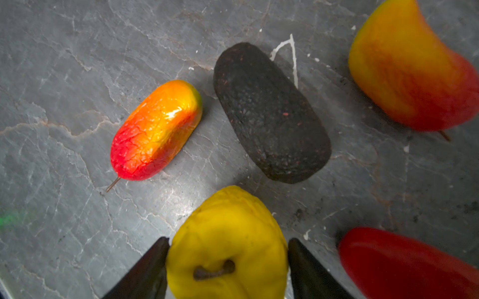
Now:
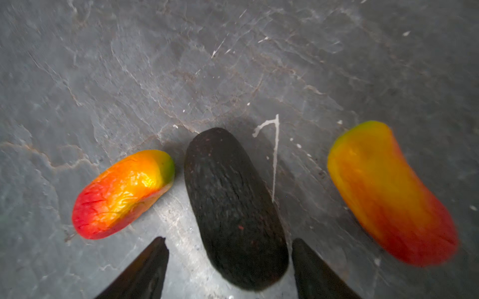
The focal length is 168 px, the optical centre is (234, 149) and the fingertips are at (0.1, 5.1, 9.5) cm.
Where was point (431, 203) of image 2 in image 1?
[458, 60]
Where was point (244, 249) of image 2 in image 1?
[292, 131]
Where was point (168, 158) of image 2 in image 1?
[194, 88]
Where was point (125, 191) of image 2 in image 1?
[162, 119]
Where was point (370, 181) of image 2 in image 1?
[398, 52]
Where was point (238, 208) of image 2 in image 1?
[279, 98]
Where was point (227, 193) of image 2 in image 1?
[266, 88]
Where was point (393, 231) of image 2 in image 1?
[425, 96]
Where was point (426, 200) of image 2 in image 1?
[453, 58]
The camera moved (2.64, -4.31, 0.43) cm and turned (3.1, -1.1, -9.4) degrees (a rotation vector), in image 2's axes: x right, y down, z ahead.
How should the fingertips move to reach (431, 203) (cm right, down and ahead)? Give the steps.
Match in image 1: (458, 60)
Lens distortion: small, but non-square pixels can throw off triangulation
Depth by eye ≈ 8.2 cm
Right of the camera ≈ 9.6 cm
Down from the camera ≈ 2.4 cm
Offset = (right, down, depth) − fingertips = (9.6, 2.4, 8.2) − (0.1, 5.1, 9.5) = (9.5, -2.7, -1.3) cm
Would the fingertips close on that exact spot? no
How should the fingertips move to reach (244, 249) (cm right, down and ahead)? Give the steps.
Match in image 1: (292, 131)
Lens distortion: small, but non-square pixels can throw off triangulation
Depth by eye ≈ 8.0 cm
Right of the camera ≈ 0.5 cm
Down from the camera ≈ 4.4 cm
Offset = (right, down, depth) − fingertips = (0.5, 4.4, 8.0) − (0.1, 5.1, 9.5) = (0.4, -0.7, -1.5) cm
Would the fingertips close on that exact spot? maybe
